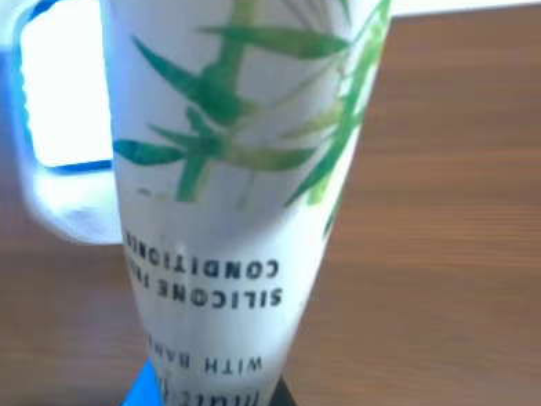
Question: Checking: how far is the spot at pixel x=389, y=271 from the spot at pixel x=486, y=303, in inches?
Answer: approximately 2 inches

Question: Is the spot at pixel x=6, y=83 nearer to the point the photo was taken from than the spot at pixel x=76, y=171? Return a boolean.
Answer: false

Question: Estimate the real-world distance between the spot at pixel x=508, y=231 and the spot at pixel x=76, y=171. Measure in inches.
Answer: approximately 8 inches

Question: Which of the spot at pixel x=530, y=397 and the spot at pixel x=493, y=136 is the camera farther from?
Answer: the spot at pixel x=493, y=136

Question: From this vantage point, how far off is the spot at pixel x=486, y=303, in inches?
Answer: approximately 9 inches

